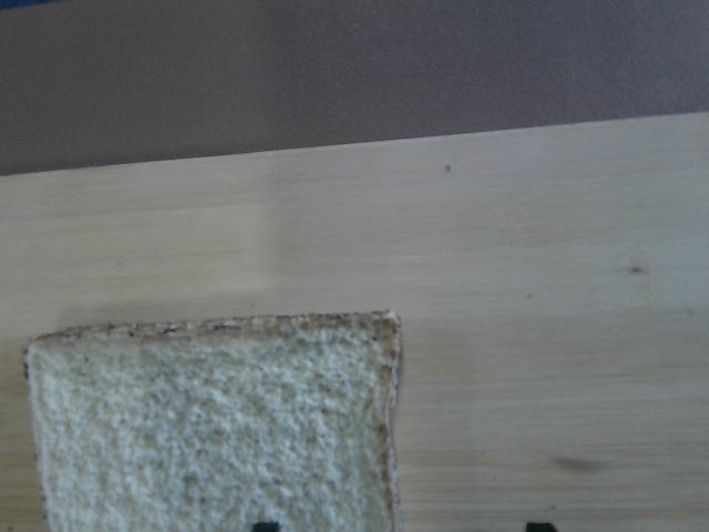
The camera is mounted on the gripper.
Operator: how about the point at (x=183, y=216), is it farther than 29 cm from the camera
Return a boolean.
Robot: false
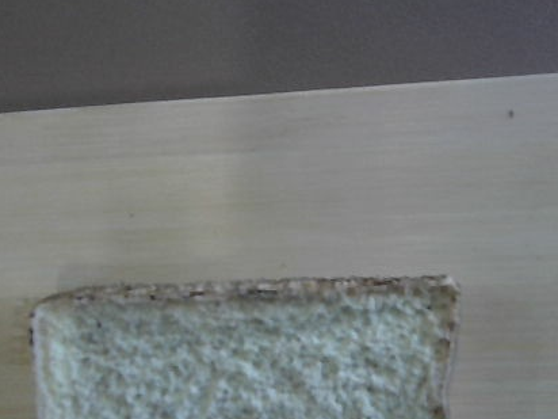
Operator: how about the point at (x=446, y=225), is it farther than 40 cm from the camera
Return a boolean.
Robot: false
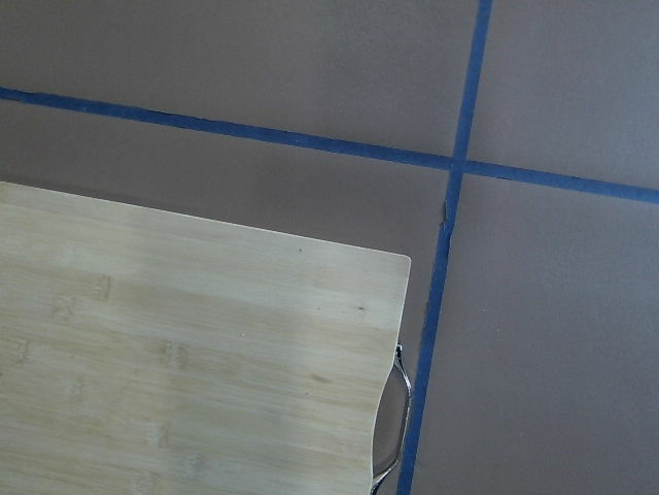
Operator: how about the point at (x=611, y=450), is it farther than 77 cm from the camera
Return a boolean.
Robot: false
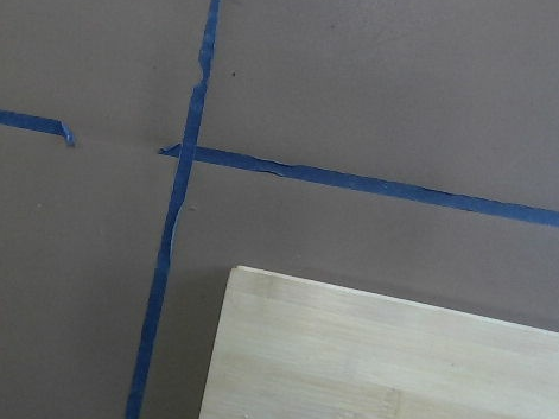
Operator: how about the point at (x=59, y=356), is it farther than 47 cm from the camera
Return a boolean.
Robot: false
